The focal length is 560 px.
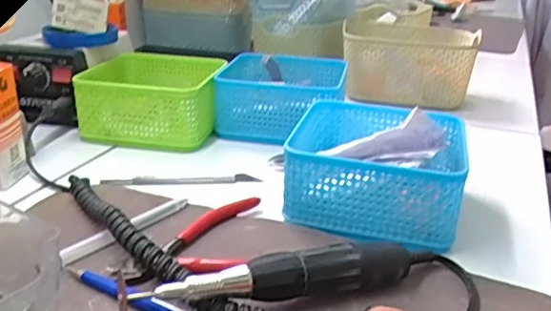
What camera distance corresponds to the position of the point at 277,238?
402 mm

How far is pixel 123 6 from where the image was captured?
0.77 m

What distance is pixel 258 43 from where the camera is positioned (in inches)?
31.11

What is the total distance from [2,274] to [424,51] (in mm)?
513

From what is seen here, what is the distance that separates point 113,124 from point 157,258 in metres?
0.23

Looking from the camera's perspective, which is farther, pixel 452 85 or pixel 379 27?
pixel 379 27

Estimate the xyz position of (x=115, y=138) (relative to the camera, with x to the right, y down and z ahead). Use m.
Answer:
(-0.156, -0.016, 0.551)

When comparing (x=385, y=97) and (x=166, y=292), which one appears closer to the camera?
(x=166, y=292)

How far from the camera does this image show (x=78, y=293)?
34.0 centimetres

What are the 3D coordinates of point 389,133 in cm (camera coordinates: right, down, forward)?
(8.5, -1.7, 42.1)

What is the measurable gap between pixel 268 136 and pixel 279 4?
23.5 cm

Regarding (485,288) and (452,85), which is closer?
(485,288)

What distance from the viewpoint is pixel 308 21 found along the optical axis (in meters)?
0.73

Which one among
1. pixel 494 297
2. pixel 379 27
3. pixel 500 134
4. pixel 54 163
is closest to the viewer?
pixel 494 297

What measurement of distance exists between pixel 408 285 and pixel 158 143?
0.958ft

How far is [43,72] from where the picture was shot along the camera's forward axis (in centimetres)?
57.1

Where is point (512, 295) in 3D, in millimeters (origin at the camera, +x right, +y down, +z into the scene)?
(148, 87, 352)

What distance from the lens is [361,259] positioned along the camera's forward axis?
33.7cm

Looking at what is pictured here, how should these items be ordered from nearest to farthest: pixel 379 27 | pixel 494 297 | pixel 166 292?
1. pixel 166 292
2. pixel 494 297
3. pixel 379 27

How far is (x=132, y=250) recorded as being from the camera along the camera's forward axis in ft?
1.16

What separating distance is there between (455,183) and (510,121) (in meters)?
0.34

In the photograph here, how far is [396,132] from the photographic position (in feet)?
1.37

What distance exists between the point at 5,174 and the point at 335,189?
270mm
